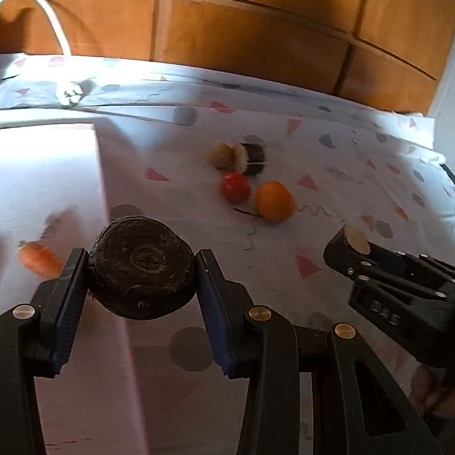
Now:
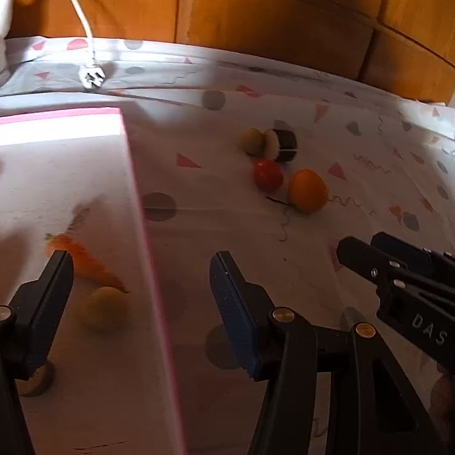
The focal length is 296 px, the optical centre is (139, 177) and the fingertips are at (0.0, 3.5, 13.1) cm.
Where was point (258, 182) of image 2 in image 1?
[225, 194]
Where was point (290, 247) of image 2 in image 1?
[255, 256]
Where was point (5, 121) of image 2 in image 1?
out of view
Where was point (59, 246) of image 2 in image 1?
[31, 253]
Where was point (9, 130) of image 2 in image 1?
out of view
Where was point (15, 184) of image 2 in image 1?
out of view
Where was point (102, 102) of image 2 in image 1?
[77, 118]
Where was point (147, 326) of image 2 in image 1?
[113, 328]
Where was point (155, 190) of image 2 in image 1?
[124, 202]
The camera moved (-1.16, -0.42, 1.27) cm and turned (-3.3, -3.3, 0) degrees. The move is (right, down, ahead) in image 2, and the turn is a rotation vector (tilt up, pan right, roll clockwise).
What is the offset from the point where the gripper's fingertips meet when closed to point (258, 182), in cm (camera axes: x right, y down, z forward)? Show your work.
Same point in image 1: (225, 194)
Lens distortion: too large to triangulate
Estimated depth: about 25.7 cm
Right of the camera: about 10.9 cm
Down from the camera: about 0.5 cm
Offset = (right, down, depth) - fingertips = (10.9, 0.5, 25.7) - (0.0, 3.5, 13.1) = (10.9, -3.0, 12.6) cm
Would the fingertips close on that exact spot? no
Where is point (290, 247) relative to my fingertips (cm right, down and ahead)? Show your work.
Same point in image 1: (255, 256)
Lens distortion: too large to triangulate
Estimated depth: about 21.2 cm
Right of the camera: about 12.1 cm
Down from the camera: about 5.6 cm
Offset = (right, down, depth) - fingertips = (12.1, 5.6, 21.2) - (0.0, 3.5, 13.1) = (12.1, 2.1, 8.1) cm
Would the fingertips close on that exact spot? no
